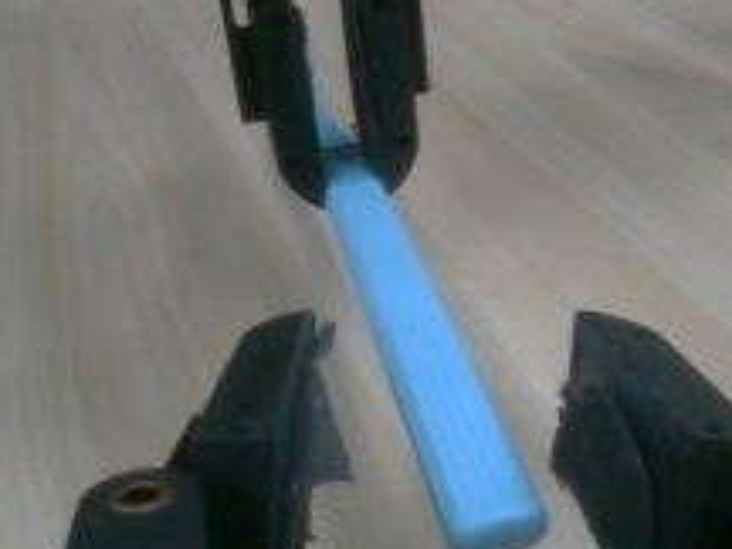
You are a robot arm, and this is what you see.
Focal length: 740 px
Checking: how far is pixel (377, 120) from my camera right now?
~147mm.
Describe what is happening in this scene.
A long, light blue handle-like object lies diagonally above a pale wood-grain surface. A pair of black jaws at the top is around its far end, while two more black gripper fingers sit on either side of its near end.
Which one is farther, camera-wise: the blue handle seen at (432, 374) or pixel (327, 489)?
Pixel (327, 489).
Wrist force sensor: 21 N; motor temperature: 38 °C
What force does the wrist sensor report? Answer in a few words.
21 N
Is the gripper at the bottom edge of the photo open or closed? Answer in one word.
Open
